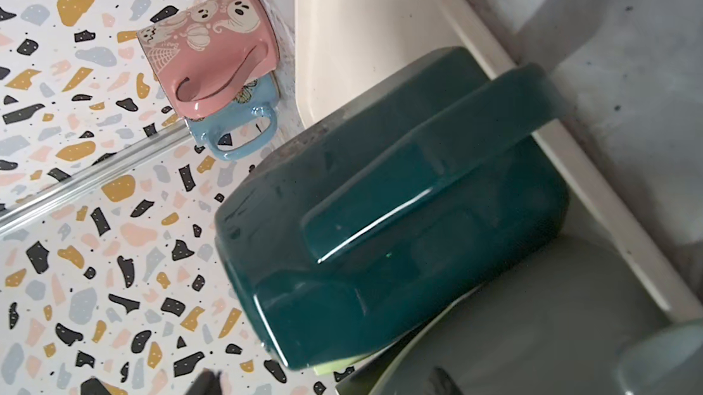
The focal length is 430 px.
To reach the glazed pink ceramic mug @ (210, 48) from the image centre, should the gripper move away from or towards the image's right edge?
away from
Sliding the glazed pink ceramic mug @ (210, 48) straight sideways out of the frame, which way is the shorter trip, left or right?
left
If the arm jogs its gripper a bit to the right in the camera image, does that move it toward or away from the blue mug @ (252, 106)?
away from
